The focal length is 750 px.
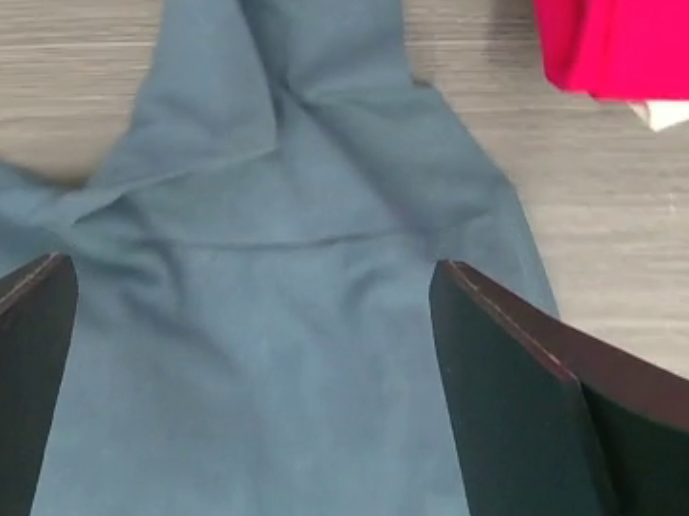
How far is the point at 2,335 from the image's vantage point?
0.11 metres

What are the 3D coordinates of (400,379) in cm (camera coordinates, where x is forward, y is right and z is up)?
(36.3, 2.5, -5.6)

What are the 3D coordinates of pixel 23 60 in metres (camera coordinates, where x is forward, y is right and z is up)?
(0.340, -0.154, 0.095)

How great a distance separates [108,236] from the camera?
0.35 m

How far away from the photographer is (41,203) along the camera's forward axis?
0.35m

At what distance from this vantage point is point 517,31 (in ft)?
1.12

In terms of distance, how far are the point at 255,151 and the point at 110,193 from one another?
0.07m

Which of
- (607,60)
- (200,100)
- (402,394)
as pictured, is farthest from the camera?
(402,394)

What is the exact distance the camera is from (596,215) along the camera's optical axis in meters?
0.35

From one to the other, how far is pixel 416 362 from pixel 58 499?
0.18 m

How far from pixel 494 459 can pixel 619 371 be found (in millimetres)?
30

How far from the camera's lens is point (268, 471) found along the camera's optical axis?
36.0 centimetres

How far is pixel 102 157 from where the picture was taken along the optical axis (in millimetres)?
347

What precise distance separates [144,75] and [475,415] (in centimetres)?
26.8

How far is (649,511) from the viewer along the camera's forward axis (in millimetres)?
72

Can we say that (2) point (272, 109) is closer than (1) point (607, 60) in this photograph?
No

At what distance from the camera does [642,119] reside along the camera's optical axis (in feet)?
1.15

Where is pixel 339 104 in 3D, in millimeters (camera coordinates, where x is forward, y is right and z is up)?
(345, -3, 72)

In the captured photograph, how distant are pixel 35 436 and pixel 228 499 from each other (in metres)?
0.24

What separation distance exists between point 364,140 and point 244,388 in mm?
131

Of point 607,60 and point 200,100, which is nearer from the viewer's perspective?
point 607,60

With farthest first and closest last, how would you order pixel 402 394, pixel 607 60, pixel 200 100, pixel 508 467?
pixel 402 394
pixel 200 100
pixel 607 60
pixel 508 467

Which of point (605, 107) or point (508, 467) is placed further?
point (605, 107)
